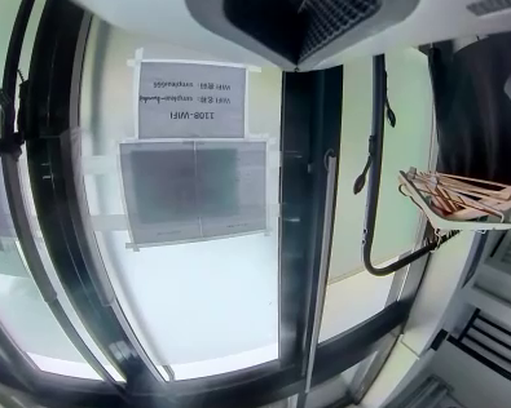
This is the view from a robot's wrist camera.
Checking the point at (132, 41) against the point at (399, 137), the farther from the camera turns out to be the point at (399, 137).
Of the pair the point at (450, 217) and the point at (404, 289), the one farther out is the point at (404, 289).
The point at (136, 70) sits 16.5 in from the camera.
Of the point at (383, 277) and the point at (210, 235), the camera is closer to the point at (210, 235).
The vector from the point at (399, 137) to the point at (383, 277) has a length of 34.8 in.
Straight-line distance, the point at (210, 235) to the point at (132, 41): 23.8 in.
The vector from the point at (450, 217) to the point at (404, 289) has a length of 43.4 in.
